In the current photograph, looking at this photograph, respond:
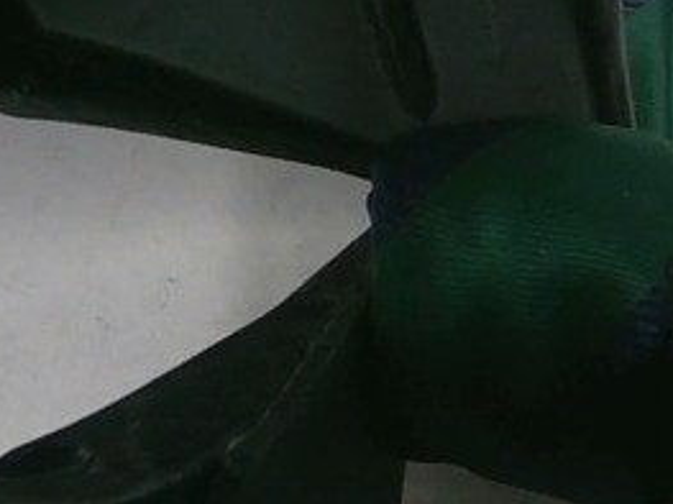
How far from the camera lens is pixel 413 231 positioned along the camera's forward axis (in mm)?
114

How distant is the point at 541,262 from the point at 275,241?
0.191ft

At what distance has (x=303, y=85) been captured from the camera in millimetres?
115

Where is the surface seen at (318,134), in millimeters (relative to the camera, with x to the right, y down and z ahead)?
(-1, -13, 120)

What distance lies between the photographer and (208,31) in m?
0.109

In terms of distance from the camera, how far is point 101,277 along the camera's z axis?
0.162 m

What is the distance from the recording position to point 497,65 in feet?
0.380

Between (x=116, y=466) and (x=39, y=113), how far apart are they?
0.041m

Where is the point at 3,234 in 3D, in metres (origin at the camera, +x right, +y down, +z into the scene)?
(-0.044, -0.003, 0.165)

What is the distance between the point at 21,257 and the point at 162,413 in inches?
3.15

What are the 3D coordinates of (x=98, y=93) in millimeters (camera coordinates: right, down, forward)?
(-21, -15, 108)

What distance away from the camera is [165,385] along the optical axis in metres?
0.098

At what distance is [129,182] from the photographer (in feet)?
0.538

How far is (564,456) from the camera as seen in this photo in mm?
118

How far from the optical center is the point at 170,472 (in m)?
0.075

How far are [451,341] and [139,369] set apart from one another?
6.0 cm
